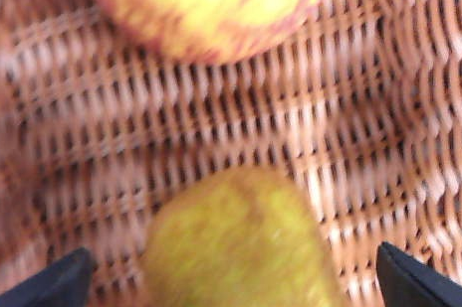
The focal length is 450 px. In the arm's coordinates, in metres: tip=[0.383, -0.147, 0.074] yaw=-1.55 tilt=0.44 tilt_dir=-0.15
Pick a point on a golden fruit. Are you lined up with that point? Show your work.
Golden fruit: pixel (248, 283)
Spot straight below the gripper: (239, 258)
Error right in the image ≈ 0.002 m
Error up in the image ≈ -0.005 m
Image right, in the arm's axes = (cos(yaw), sin(yaw)) = (cos(-1.55), sin(-1.55)) = (0.021, -1.000)
Image up, in the arm's axes = (-sin(yaw), cos(yaw)) = (1.000, 0.021)
Move = error right × image right + error up × image up = 0.002 × (0.021, -1.000) + (-0.005) × (1.000, 0.021) = (-0.005, -0.002) m
New position = tip + move = (0.383, -0.147) + (-0.005, -0.002) = (0.378, -0.149) m
Distance to move = √((-0.005)² + (-0.002)²) = 0.005 m
Lined up (within 0.02 m)? 0.005 < 0.02, so yes
